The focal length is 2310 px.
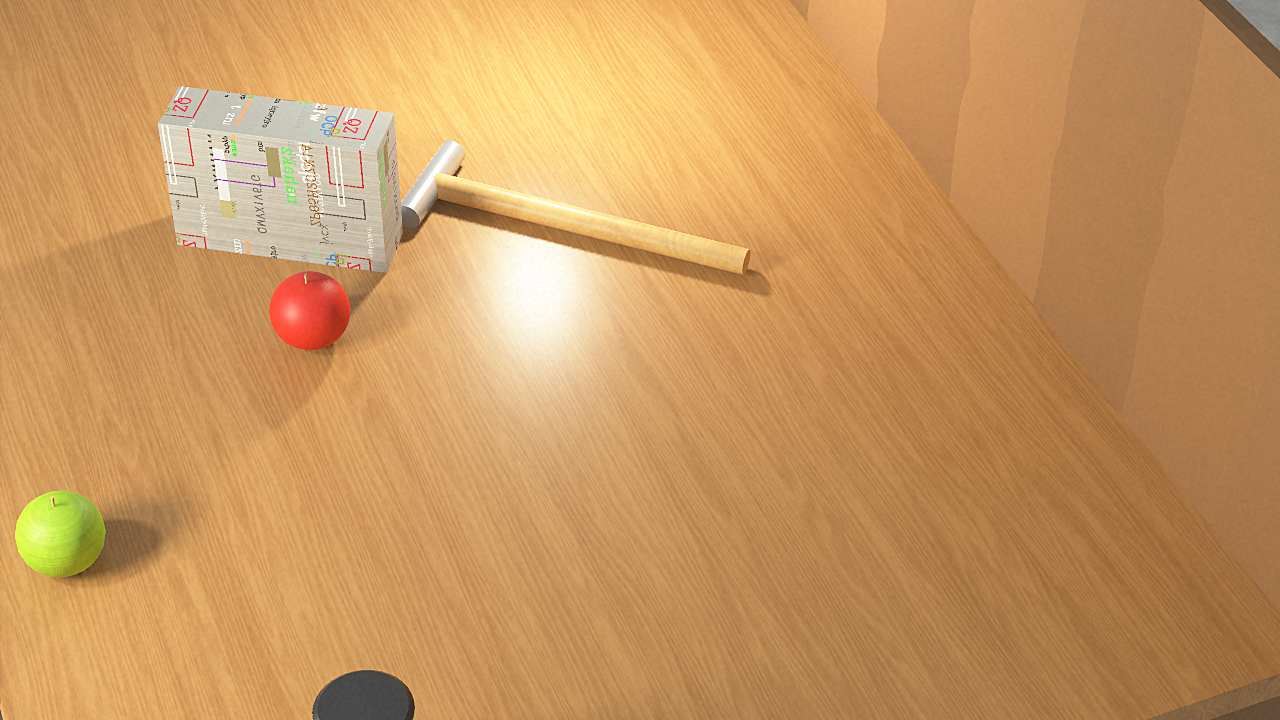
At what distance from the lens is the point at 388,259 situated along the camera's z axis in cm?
218.4

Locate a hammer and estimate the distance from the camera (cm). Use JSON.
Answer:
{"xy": [558, 215], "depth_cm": 221.8}

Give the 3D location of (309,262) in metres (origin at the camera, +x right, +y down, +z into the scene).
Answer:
(-0.314, -0.093, 2.194)

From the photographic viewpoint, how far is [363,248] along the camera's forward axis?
216.8cm

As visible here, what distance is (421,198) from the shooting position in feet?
7.314

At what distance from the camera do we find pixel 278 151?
2.107m

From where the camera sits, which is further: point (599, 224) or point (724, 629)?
point (599, 224)

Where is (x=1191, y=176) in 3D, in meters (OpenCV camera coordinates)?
(0.441, -0.147, 1.846)

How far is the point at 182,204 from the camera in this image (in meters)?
2.174

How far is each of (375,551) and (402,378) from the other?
210 millimetres

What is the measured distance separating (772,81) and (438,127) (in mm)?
354

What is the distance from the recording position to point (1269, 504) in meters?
1.862

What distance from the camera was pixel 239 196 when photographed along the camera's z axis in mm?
2153

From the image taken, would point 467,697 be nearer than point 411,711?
No

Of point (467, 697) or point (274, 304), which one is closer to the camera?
point (467, 697)

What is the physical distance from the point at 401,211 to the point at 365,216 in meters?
0.087

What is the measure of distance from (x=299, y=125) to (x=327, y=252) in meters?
0.133

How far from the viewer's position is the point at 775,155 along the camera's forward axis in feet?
7.627
